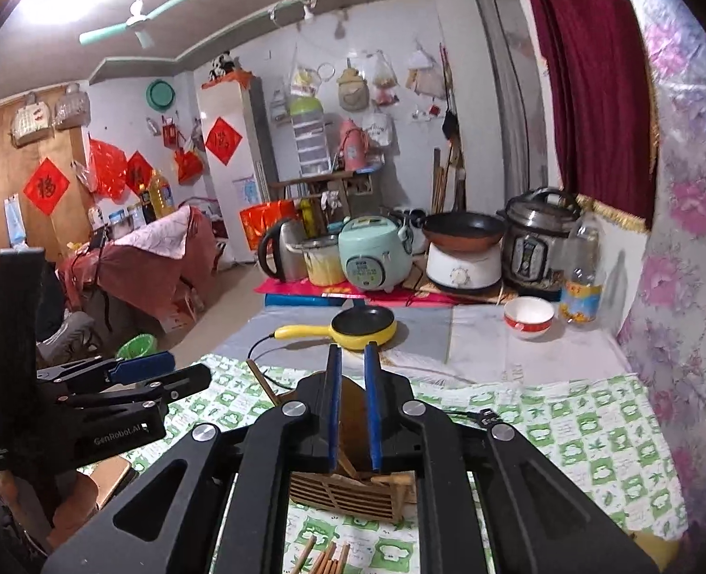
Comparing the spot at pixel (423, 120) and the spot at pixel (529, 146), the smaller distance from the camera belongs to the spot at pixel (529, 146).
From the lens, the spot at pixel (225, 169) is about 2.2 m away.
From where the picture was taken, the spot at pixel (152, 110) is about 1.9 m away.
The straight-line distance between the spot at pixel (510, 357) and the spot at pixel (152, 110) is 3.2 m.
The range offset of the spot at pixel (158, 147) beyond the spot at pixel (104, 313) is 0.5 m.
The distance between the lens and the spot at pixel (510, 357) is 0.5 m.
From the spot at pixel (529, 146) to the spot at pixel (158, 147) it is 3.2 m.
